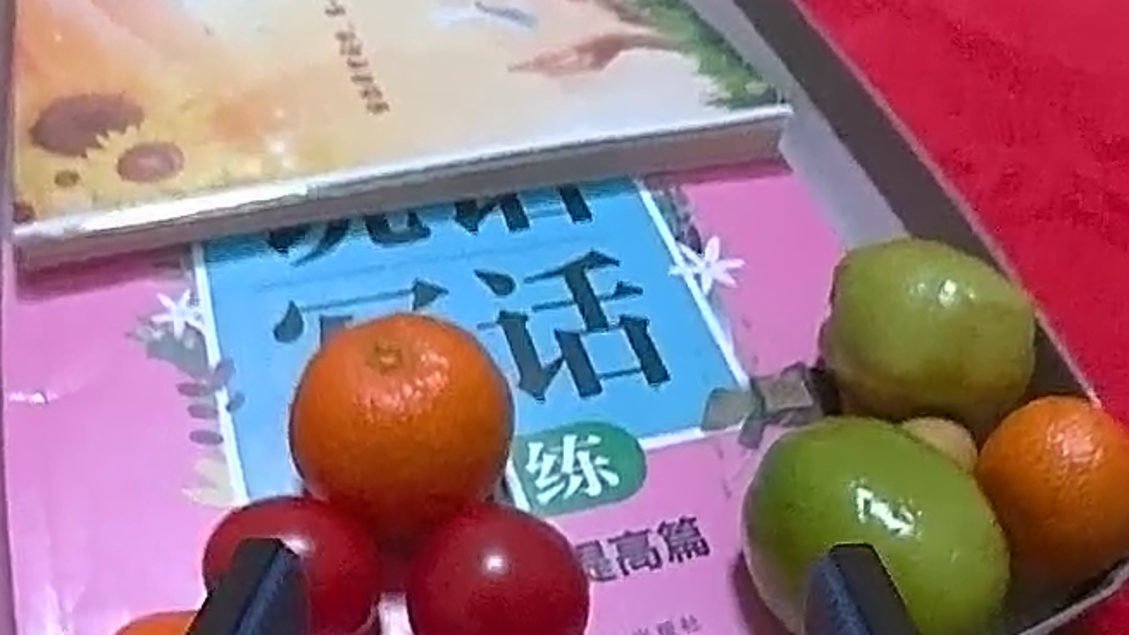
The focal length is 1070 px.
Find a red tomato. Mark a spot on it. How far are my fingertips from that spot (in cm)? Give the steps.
Where the fingertips would meet: at (565, 563), depth ~ 13.1 cm
Red tomato: at (497, 589), depth ~ 16.8 cm
Ahead = object depth - fingertip depth = 16.8 - 13.1 = 3.7 cm
Right of the fingertips ~ -1.1 cm
Down from the fingertips ~ 1.4 cm
Total distance = sqrt(ahead**2 + right**2 + down**2) = sqrt(3.7**2 + (-1.1)**2 + 1.4**2) = 4.1 cm
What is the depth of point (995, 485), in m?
0.193
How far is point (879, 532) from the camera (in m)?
0.174
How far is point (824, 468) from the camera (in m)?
0.184
